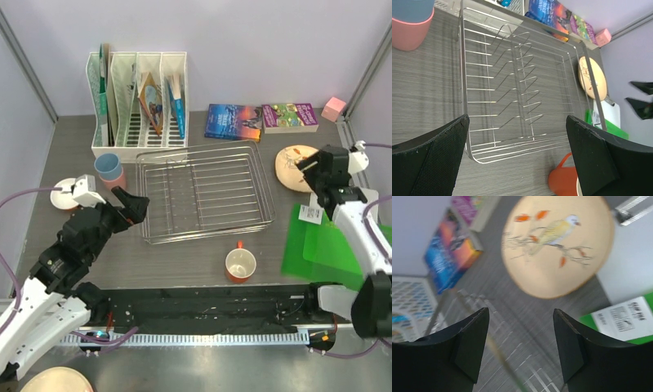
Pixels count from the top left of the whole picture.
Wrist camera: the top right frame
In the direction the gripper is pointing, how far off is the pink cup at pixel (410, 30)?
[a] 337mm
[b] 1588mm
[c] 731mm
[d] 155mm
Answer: [d]
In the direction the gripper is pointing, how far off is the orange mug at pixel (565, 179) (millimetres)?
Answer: 11mm
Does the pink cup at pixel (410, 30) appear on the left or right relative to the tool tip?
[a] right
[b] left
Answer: [b]
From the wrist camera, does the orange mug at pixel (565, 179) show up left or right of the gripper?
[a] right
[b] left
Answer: [a]
